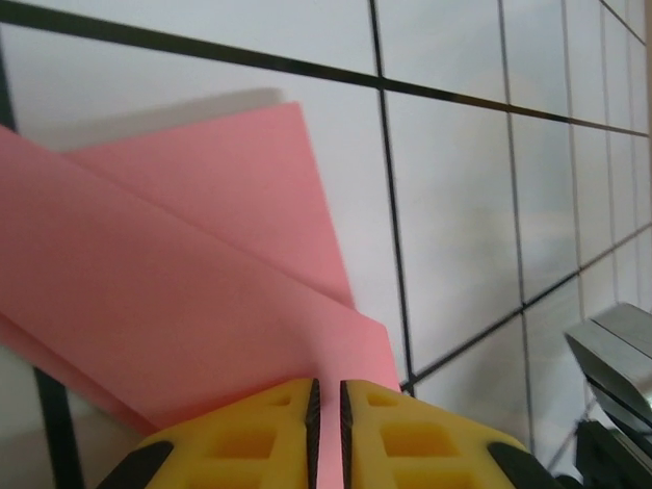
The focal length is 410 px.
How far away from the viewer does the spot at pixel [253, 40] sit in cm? Around 9.8 cm
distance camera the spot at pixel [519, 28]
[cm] Around 21.2 cm
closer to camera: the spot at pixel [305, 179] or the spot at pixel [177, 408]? The spot at pixel [177, 408]
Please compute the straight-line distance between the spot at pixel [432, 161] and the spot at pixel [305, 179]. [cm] Around 6.4 cm
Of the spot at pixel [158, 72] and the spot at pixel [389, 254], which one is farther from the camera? The spot at pixel [389, 254]
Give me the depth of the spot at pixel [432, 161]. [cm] Around 15.2 cm
